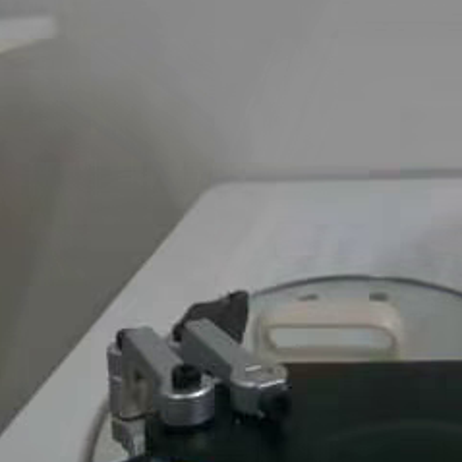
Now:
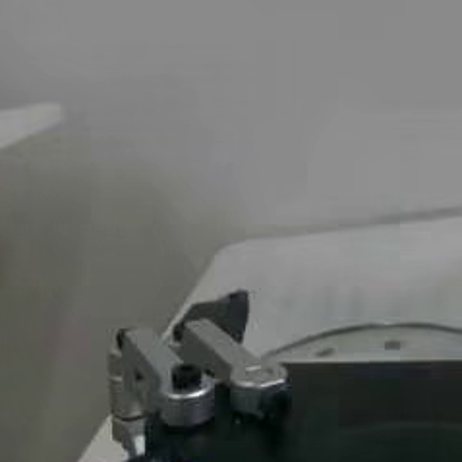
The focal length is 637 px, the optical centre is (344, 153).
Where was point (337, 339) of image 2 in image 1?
[321, 286]
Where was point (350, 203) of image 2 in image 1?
[345, 154]
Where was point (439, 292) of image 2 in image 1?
[429, 251]
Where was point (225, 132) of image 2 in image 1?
[223, 67]
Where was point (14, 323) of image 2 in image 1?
out of view
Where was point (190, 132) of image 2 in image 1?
[187, 64]
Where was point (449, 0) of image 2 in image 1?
out of view
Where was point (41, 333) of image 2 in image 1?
[17, 255]
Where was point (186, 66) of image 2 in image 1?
out of view
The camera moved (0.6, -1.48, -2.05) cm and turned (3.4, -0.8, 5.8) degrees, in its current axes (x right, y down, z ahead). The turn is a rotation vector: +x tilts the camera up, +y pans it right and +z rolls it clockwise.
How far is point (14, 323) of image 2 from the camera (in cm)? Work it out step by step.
In image 1: out of view, so can't triangulate
Depth ≈ 84.4 cm
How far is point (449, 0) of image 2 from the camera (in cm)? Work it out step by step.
In image 1: out of view, so can't triangulate
Depth ≈ 66.3 cm
